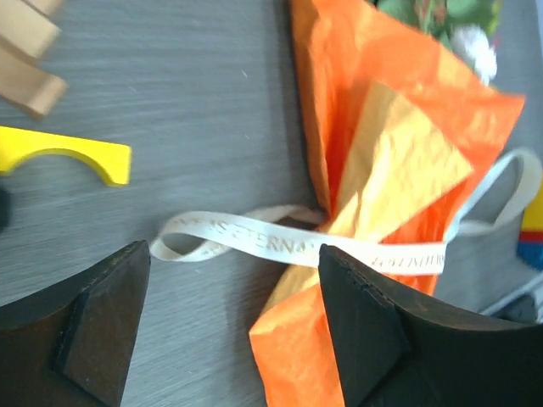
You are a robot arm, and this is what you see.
Tell which is farther away: the point at (221, 284) or the point at (345, 270).
Answer: The point at (221, 284) is further away.
i need the depth for the point at (497, 312)
Use millimeters. No need to be exact.
Answer: That's 516 millimeters.
How far off is the point at (12, 249) from whoever took this picture (millimeters)? No need to be exact.
Answer: About 205 millimeters from the camera.
From this vantage point, how far off is the point at (389, 130) (millimeters)? No need to be exact.
Answer: 267 millimeters.
What distance separates the point at (274, 197) from the camera (millimeters)? No need to be exact.
Answer: The point at (274, 197) sits about 317 millimeters away.
